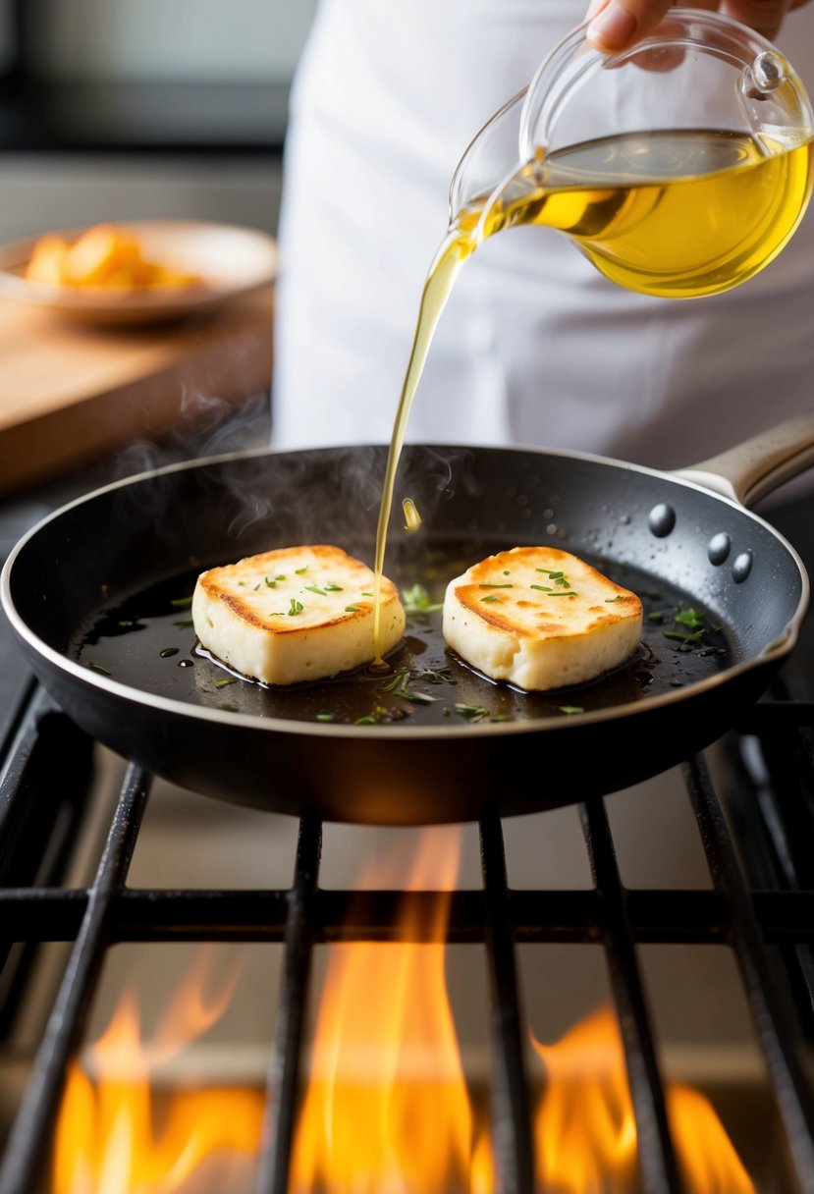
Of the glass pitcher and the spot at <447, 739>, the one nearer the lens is the spot at <447, 739>.
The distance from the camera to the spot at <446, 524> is 0.72 m.
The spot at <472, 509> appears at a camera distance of 0.72 m.
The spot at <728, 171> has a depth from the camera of 0.58 m.
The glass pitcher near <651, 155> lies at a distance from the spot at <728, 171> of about 0.03 m.
